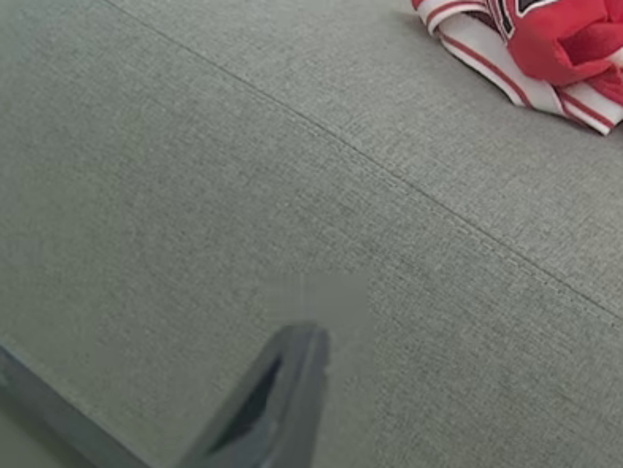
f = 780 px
Check whether the distance from the camera to the spot located at 406,194 exceeds 6 inches. (yes/no) Answer: yes
i need the depth for the spot at pixel 530,459 Answer: The camera is 11.8 inches from the spot at pixel 530,459.
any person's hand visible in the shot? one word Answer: No
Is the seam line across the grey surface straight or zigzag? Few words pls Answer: roughly straight
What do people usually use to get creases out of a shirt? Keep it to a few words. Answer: a hot iron
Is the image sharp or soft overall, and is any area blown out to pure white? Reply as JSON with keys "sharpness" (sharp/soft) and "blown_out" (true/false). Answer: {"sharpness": "soft", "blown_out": false}
Assess if the spot at pixel 416,372 is at a larger distance from the camera than the spot at pixel 27,465. (yes/no) Answer: no
